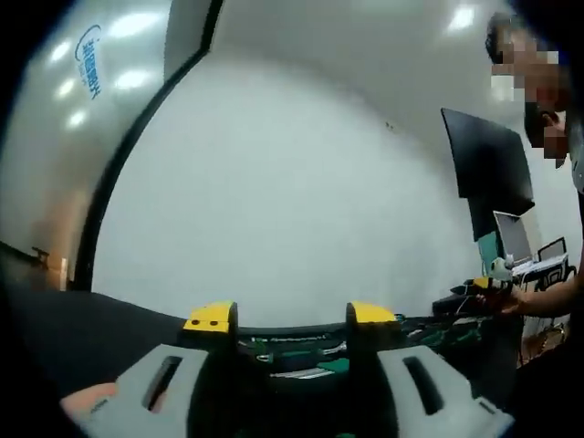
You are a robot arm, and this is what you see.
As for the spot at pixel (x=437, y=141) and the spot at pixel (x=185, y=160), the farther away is the spot at pixel (x=437, y=141).
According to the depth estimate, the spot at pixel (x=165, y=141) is 63.8 cm from the camera.
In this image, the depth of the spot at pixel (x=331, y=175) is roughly 95.9 cm.
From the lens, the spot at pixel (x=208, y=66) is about 86.7 cm away.
